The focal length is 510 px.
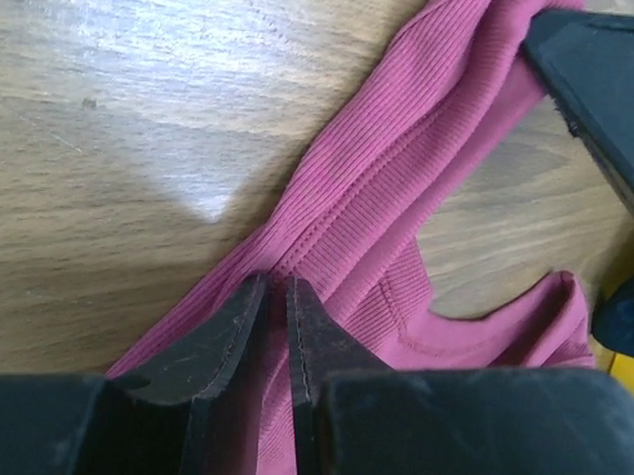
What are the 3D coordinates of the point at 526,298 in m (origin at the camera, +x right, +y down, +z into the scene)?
(0.109, 0.032, 0.268)

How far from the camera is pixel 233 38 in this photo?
0.413 feet

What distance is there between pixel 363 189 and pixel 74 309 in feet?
0.29

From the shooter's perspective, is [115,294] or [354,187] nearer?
[115,294]

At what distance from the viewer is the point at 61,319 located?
4.79 inches

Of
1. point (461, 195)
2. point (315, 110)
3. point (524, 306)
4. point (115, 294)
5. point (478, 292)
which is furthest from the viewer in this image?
point (524, 306)

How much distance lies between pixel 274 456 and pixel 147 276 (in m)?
0.09

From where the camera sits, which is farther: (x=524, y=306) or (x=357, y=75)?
(x=524, y=306)

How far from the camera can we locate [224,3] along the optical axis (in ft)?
0.40

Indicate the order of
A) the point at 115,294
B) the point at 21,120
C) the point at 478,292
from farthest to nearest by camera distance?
1. the point at 478,292
2. the point at 115,294
3. the point at 21,120

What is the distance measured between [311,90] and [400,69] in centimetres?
2.9

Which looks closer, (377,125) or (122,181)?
(122,181)

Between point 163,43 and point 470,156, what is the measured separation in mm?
107

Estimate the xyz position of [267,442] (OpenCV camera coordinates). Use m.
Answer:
(-0.017, 0.069, 0.171)

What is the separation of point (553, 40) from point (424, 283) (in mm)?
94

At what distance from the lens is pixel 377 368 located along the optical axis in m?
0.08

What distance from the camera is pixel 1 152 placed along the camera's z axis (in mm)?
103

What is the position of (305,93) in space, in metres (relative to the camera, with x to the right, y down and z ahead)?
(-0.003, -0.041, 0.145)

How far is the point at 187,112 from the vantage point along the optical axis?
0.12 m

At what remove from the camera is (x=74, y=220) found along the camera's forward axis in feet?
0.38

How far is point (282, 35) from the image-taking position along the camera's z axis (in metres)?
0.13

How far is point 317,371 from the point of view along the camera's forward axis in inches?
3.17

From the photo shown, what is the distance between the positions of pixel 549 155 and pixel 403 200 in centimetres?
11.7
